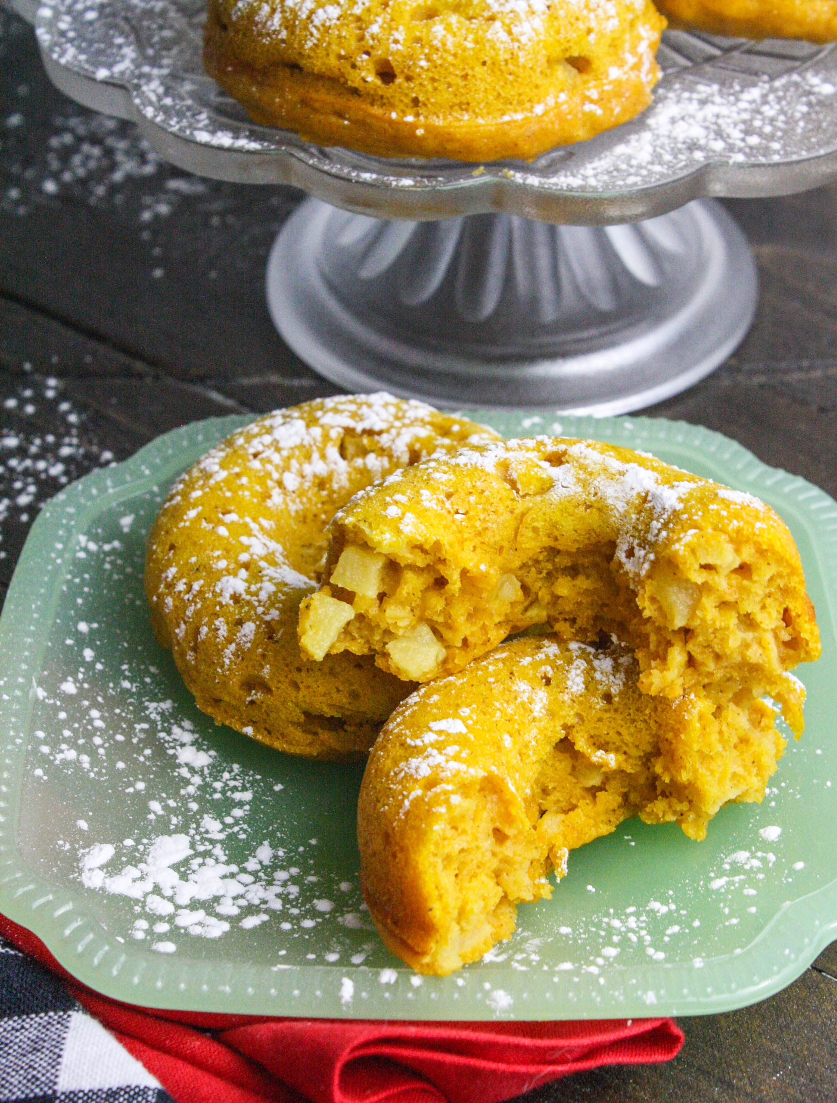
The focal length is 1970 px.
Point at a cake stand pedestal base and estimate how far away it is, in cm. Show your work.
Position in the image: (512, 304)
Endpoints: (267, 298), (753, 311)
Apparent size = sqrt((753 - 267)^2 + (311 - 298)^2) = 486 px
Actual size: about 11.2 cm
Depth = focal length * actual size / apparent size = 1970 * 11.2 / 486 = 45.4 cm
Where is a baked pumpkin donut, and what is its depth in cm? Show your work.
Position in the image: (569, 569)
Endpoints: (331, 547), (807, 596)
Apparent size = sqrt((807 - 331)^2 + (596 - 547)^2) = 479 px
Actual size: about 7.6 cm
Depth = focal length * actual size / apparent size = 1970 * 7.6 / 479 = 31.3 cm
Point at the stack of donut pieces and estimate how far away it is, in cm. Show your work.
Position in the image: (432, 654)
Endpoints: (151, 550), (802, 726)
Apparent size = sqrt((802 - 151)^2 + (726 - 550)^2) = 674 px
Actual size: about 10.8 cm
Depth = focal length * actual size / apparent size = 1970 * 10.8 / 674 = 31.6 cm
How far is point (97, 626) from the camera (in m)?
0.356
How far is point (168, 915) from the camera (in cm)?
30.6
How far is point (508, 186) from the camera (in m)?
0.353
